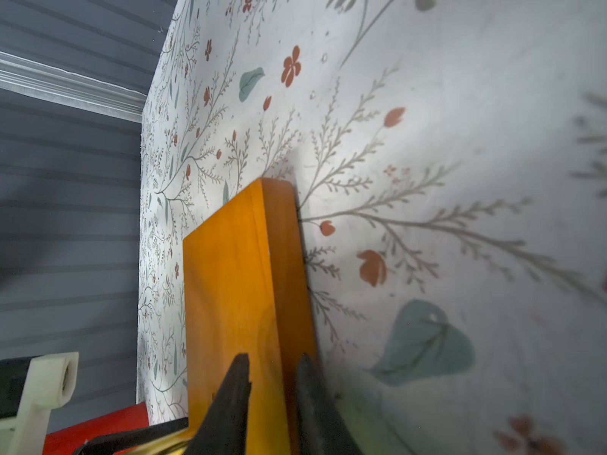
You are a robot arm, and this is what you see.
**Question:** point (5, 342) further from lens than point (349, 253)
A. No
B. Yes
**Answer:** B

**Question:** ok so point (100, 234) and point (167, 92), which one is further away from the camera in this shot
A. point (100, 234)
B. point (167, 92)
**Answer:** A

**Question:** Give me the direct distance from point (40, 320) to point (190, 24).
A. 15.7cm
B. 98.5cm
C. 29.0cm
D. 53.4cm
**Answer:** D

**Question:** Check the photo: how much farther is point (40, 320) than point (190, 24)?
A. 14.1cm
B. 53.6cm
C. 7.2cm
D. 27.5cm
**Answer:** A

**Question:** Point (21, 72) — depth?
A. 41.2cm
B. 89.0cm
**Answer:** A

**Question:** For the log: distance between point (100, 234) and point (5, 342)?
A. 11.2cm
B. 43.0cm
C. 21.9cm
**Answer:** C

